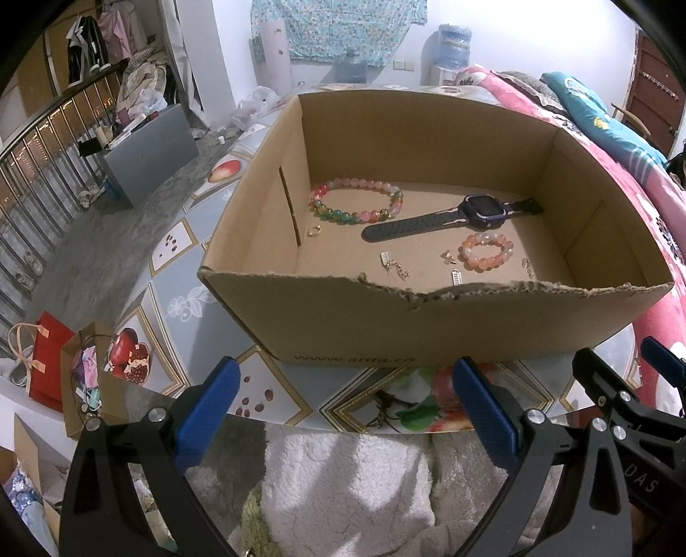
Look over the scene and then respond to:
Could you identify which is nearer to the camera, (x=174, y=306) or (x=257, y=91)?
(x=174, y=306)

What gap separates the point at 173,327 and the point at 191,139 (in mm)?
1573

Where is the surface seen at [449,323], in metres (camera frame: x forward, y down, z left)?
(0.103, 0.014, -0.044)

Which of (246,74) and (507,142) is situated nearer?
(507,142)

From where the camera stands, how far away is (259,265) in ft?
0.455

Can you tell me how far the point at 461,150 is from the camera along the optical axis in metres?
0.234

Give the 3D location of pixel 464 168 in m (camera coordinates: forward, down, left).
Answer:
(0.252, -0.136, -0.136)

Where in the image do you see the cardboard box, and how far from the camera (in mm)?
(428, 330), 111 mm

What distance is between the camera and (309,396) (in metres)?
0.169

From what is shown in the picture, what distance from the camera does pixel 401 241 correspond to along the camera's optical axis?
233mm

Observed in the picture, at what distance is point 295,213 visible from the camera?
0.691 feet

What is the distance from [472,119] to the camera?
20.3 cm

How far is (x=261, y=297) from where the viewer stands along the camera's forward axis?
93mm

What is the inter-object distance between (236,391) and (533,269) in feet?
0.867

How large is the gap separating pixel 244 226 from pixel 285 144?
96 millimetres

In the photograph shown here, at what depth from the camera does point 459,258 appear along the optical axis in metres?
0.220

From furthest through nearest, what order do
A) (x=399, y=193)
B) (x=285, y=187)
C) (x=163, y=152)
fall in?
1. (x=163, y=152)
2. (x=399, y=193)
3. (x=285, y=187)

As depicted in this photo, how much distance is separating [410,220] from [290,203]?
115 mm
